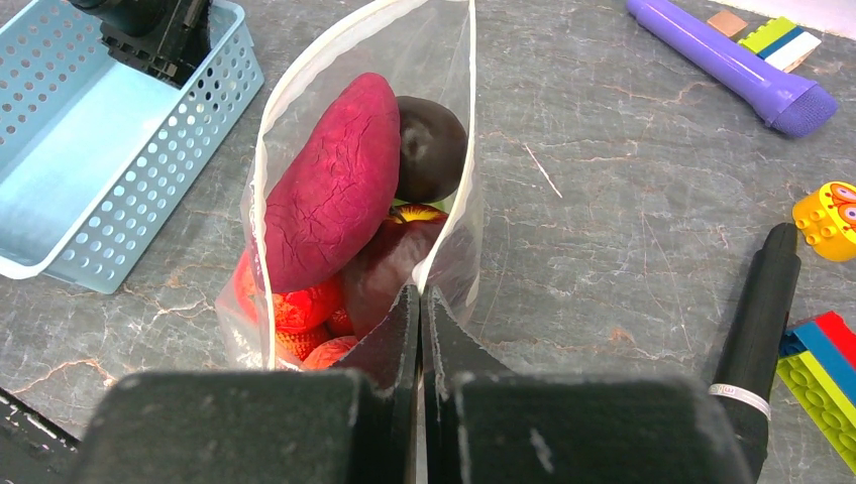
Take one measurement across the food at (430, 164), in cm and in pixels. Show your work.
Physical size: about 5.4 cm
Edges: (430, 202), (432, 102)
Size in the image = sqrt((432 - 430)^2 + (202 - 102)^2) = 100 px
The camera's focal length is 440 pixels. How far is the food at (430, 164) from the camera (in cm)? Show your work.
Depth = focal length * physical size / size in the image = 440 * 5.4 / 100 = 23.8 cm
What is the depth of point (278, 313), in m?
0.231
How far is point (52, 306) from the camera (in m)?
0.380
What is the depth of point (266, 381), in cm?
3.3
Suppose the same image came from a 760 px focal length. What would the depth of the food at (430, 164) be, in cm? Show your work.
Depth = focal length * physical size / size in the image = 760 * 5.4 / 100 = 41.0 cm
